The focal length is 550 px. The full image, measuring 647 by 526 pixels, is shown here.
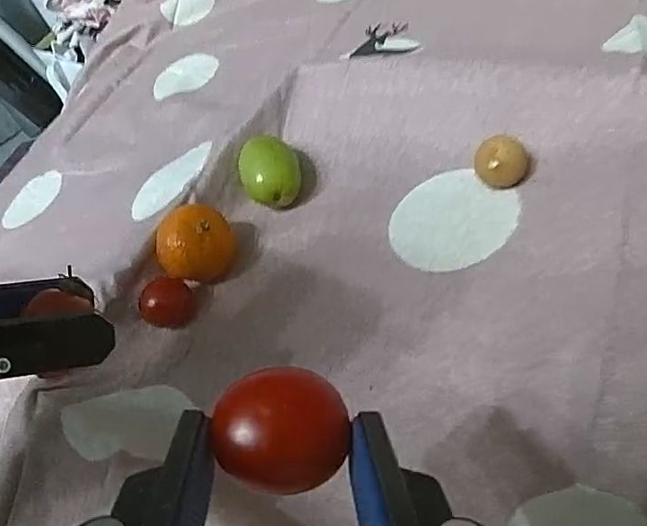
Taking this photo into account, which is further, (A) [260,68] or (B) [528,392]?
(A) [260,68]

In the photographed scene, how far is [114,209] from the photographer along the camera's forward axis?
0.379 metres

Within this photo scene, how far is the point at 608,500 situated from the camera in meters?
0.142

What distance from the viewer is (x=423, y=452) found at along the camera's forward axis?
0.647ft

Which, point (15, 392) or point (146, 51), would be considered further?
point (146, 51)

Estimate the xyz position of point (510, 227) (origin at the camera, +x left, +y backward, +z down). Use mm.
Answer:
(-90, -255, -18)

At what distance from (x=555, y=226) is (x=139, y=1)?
0.598 meters

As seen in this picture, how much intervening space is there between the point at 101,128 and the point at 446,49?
326 mm

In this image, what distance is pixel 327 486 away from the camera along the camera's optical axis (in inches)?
7.93

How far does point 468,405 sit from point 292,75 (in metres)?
0.265

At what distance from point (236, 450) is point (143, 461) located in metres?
0.116

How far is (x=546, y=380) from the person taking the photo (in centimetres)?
19.1

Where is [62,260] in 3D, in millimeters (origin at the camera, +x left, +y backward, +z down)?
(189, -370, -3)

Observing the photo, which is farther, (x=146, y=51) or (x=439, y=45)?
(x=146, y=51)

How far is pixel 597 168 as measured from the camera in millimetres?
247

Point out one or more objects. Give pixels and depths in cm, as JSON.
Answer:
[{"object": "bright red tomato", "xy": [281, 429], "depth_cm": 10.8}]

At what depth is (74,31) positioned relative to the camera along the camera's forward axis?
70.5cm

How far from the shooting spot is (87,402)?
0.821 feet
